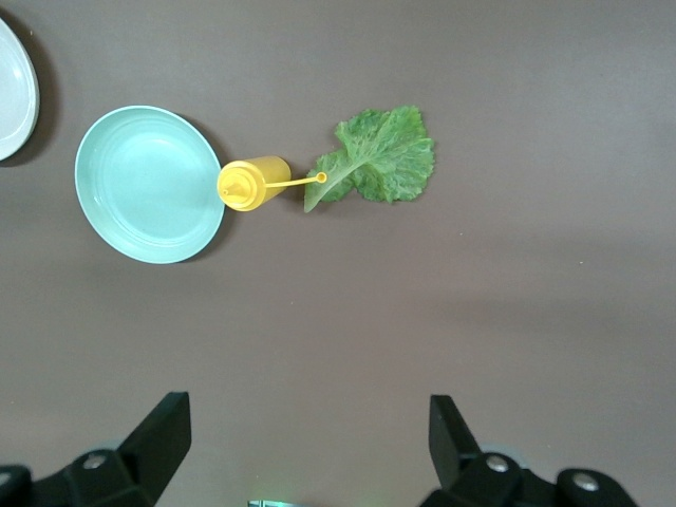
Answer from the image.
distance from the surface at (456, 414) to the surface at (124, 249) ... 53cm.
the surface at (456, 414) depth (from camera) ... 13cm.
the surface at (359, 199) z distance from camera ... 52cm.
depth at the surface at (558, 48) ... 45cm.
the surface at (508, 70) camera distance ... 46cm.
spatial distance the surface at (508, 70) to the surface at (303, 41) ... 24cm.
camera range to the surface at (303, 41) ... 47cm.
